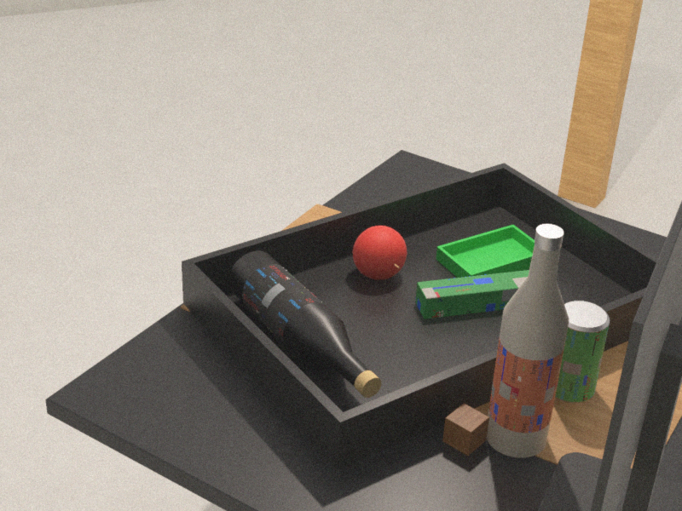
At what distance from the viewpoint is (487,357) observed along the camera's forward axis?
1413 mm

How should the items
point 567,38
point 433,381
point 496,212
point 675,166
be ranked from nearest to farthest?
1. point 433,381
2. point 496,212
3. point 675,166
4. point 567,38

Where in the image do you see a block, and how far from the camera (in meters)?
[465, 429], 1.350 meters

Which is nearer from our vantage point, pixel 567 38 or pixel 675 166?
pixel 675 166

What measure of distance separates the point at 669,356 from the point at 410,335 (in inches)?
20.78

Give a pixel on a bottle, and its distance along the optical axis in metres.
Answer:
[529,354], 1.281 metres

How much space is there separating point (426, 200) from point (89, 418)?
660 millimetres

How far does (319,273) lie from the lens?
1.689 metres

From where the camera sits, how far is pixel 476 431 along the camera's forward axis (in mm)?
1358

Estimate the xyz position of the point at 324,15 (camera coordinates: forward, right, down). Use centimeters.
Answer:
(441.2, -6.6, -94.8)

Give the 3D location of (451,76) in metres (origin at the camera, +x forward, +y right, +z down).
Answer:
(3.956, 0.391, -0.635)

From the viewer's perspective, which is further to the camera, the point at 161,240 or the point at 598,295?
the point at 161,240

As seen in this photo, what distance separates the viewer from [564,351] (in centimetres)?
141.7

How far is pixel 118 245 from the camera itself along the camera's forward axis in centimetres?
292.3

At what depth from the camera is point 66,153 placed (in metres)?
3.345

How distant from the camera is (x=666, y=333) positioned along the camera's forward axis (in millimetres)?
1136

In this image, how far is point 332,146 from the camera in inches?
136.15

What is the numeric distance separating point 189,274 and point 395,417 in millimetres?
385

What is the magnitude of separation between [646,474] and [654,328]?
308 mm
